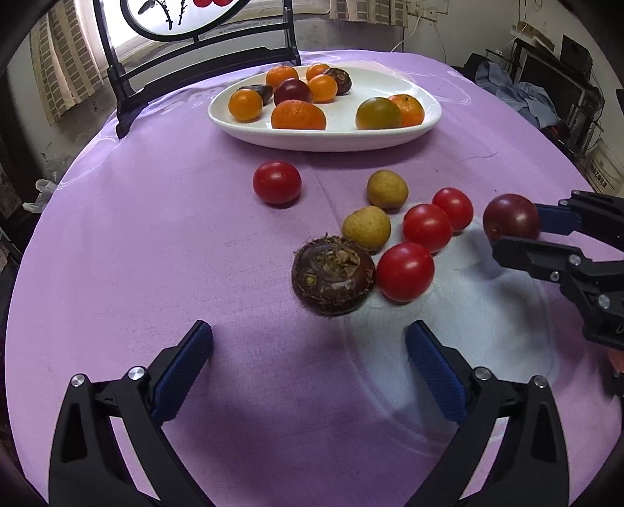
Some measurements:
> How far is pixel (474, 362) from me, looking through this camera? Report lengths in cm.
Looks like 9.8 cm.
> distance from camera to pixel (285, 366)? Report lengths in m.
It's about 0.106 m away.
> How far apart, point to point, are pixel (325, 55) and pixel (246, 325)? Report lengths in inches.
Best guess: 22.1 in.
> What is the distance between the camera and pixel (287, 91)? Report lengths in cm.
About 20.2 cm.
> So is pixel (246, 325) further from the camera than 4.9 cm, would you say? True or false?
true
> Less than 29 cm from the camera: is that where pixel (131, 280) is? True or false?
true
